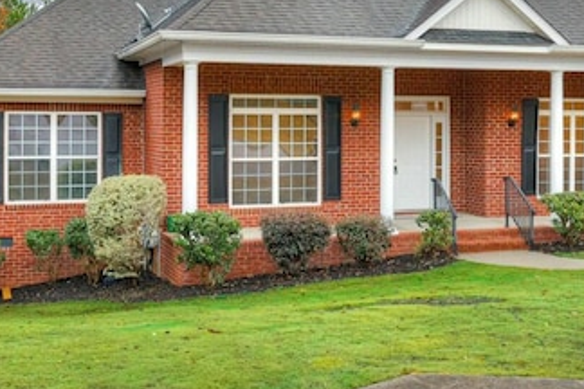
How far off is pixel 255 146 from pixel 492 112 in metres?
4.87

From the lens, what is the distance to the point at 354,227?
1439 cm

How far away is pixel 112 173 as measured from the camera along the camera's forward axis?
16.8 metres

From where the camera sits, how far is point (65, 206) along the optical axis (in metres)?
16.7

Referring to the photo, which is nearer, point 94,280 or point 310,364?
point 310,364

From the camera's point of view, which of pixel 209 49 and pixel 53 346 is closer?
pixel 53 346

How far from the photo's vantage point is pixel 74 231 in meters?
15.9

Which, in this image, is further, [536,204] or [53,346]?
[536,204]

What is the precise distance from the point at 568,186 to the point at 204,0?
8286 mm

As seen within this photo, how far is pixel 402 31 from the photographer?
15545 millimetres

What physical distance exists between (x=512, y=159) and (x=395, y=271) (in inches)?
184

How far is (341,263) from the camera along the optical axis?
14.7m

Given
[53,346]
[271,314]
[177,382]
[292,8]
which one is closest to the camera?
[177,382]

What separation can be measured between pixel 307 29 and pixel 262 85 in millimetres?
1627

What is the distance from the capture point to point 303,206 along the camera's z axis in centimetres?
1639

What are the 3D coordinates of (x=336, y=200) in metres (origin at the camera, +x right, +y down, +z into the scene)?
(0.83, 0.11, 16.52)

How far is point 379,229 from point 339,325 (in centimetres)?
553

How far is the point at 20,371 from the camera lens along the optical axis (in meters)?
7.32

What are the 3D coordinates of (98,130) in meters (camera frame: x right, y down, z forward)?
(-3.61, -1.21, 16.89)

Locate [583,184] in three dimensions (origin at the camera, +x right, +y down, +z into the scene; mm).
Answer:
(6083, -196, 18043)

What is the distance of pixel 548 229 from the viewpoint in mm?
15863

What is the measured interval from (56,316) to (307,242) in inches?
151

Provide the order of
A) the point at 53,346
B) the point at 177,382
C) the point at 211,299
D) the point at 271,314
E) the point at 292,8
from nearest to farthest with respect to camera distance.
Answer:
the point at 177,382
the point at 53,346
the point at 271,314
the point at 211,299
the point at 292,8
